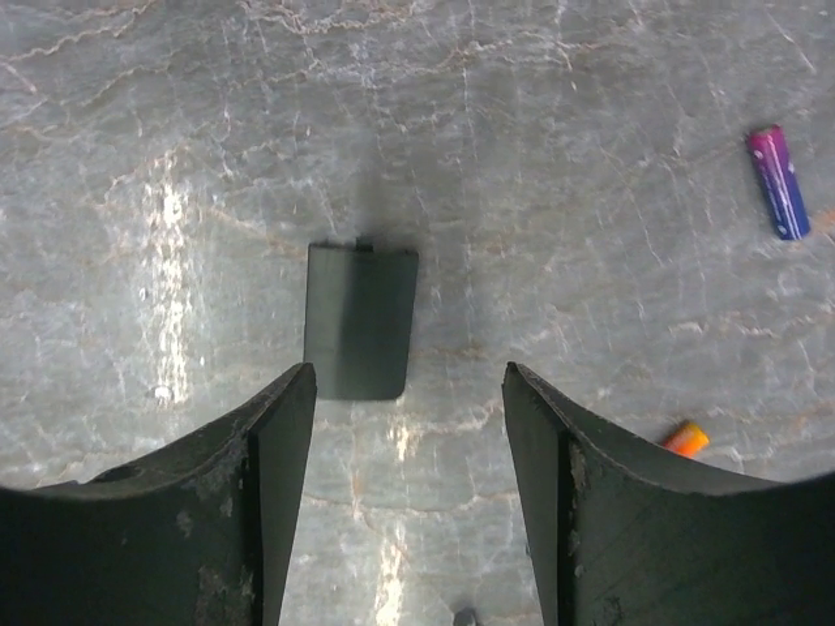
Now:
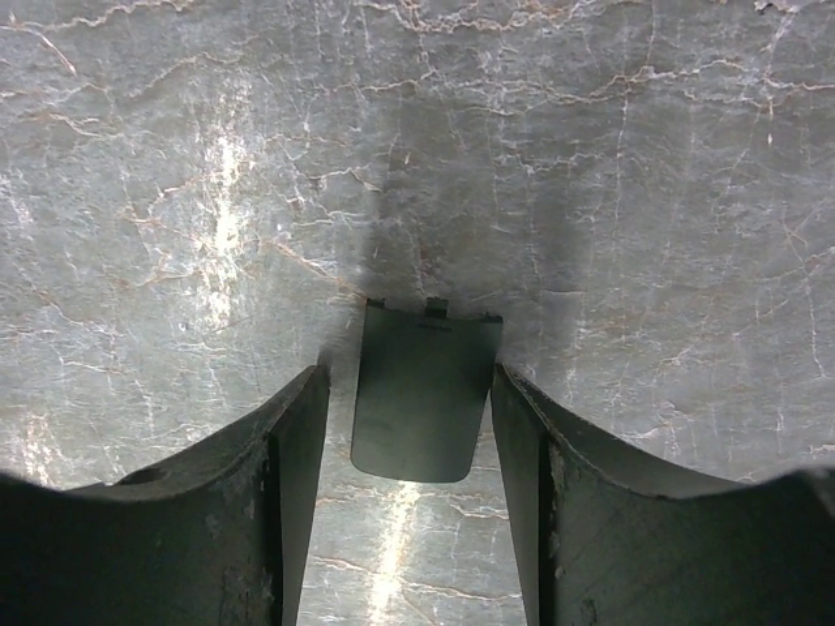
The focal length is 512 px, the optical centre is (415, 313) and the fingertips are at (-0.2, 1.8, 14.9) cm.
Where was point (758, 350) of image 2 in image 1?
[609, 251]
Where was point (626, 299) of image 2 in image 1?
[498, 221]
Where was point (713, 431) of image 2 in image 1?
[591, 325]
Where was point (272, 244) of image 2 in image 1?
[210, 212]
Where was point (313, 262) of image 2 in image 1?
[246, 223]
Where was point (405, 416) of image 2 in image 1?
[346, 346]
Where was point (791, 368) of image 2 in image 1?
[636, 262]
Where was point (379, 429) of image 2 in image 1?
[324, 361]
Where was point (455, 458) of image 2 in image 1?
[393, 380]
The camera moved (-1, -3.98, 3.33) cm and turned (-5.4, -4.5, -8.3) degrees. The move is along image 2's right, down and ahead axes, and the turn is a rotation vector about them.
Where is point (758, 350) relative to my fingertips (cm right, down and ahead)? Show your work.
In image 1: (609, 251)
Lens distortion: small
Without the rotation = (609, 251) rotated by (5.4, 4.5, 8.3) degrees = (670, 232)
Parallax in y = 232 - 350 = -118 px
Pixels from centre = 232 - 313 = -81 px
Depth = (focal length · move down - pixels from centre · move ahead) / parallax = (512 · (-3.98) - (-81) · 3.33) / (-118) = (-2037.76 - (-269.73)) / (-118) = -1768.03 / (-118) = 15.0 cm
Right of the camera ≈ 10.2 cm
Down from the camera ≈ 1.1 cm
Offset = (right, down, depth) - fingertips = (10.2, 1.1, 15.0) - (-0.2, 1.8, 14.9) = (10.4, -0.7, 0.1) cm
Is that point where the fingertips would close? no
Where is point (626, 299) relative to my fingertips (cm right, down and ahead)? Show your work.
In image 1: (498, 221)
Lens distortion: small
Without the rotation = (498, 221) rotated by (5.4, 4.5, 8.3) degrees = (559, 185)
Parallax in y = 185 - 299 = -114 px
Pixels from centre = 185 - 313 = -128 px
Depth = (focal length · move down - pixels from centre · move ahead) / parallax = (512 · (-3.98) - (-128) · 3.33) / (-114) = (-2037.76 - (-426.24)) / (-114) = -1611.52 / (-114) = 14.1 cm
Right of the camera = (x - centre x) · depth / focal length = (626 - 415) · 14.1 / 512 = 5.8 cm
Down from the camera = (y - centre y) · depth / focal length = (299 - 313) · 14.1 / 512 = -0.4 cm
Offset = (right, down, depth) - fingertips = (5.8, -0.4, 14.1) - (-0.2, 1.8, 14.9) = (6.0, -2.2, -0.8) cm
Is that point where the fingertips would close? no
